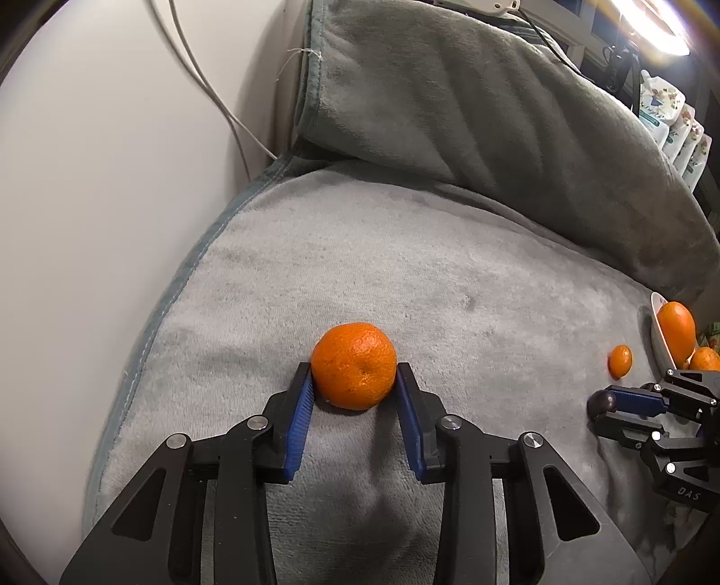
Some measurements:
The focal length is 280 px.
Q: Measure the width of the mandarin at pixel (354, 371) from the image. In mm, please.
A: Around 35 millimetres
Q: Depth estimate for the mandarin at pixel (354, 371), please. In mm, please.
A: Around 101 millimetres
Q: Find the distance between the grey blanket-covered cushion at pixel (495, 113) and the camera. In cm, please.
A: Around 18.3 centimetres
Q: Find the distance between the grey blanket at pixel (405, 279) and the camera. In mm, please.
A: Around 170 millimetres
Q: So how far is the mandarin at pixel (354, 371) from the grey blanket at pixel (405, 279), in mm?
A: Around 86 millimetres
